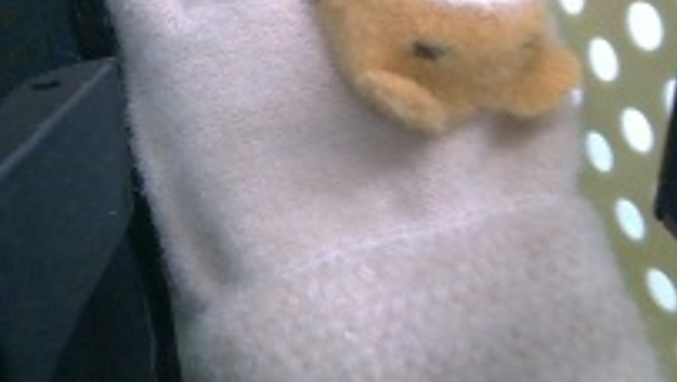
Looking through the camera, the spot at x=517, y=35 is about 0.11 metres away.
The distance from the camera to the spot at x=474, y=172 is 0.13 metres.
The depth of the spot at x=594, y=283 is 0.12 metres.
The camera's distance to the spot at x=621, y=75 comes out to 0.13 metres.
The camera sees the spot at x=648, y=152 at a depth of 0.13 metres.
